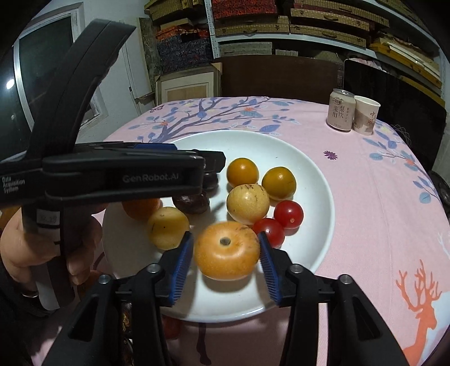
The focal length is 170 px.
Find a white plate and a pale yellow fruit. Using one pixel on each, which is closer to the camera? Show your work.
White plate: at (314, 174), depth ≈ 18.2 cm
Pale yellow fruit: at (247, 203), depth ≈ 15.2 cm
Comparison: 15.2 < 18.2
Answer: pale yellow fruit
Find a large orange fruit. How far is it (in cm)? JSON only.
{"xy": [226, 254], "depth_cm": 9.6}
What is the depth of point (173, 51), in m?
1.13
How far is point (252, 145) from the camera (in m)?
0.25
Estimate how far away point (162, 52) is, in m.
1.15
